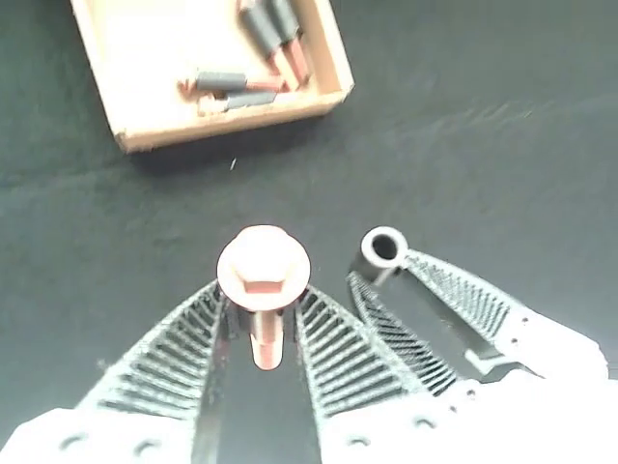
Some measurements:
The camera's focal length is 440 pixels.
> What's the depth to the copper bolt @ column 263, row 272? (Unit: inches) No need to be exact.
4 in
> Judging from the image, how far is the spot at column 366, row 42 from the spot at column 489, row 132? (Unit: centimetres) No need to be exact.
14 cm
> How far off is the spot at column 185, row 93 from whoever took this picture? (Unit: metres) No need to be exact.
0.29 m
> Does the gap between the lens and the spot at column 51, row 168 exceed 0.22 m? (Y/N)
Y
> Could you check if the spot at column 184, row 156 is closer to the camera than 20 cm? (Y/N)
N
